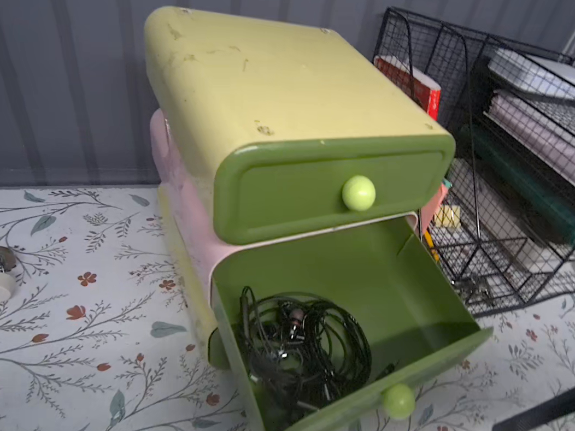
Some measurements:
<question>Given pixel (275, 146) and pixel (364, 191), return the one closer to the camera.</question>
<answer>pixel (275, 146)</answer>
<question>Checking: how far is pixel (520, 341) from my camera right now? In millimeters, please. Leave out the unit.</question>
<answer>418</answer>
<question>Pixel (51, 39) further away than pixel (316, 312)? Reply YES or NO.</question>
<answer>YES</answer>
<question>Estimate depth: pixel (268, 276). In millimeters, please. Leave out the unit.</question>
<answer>321</answer>
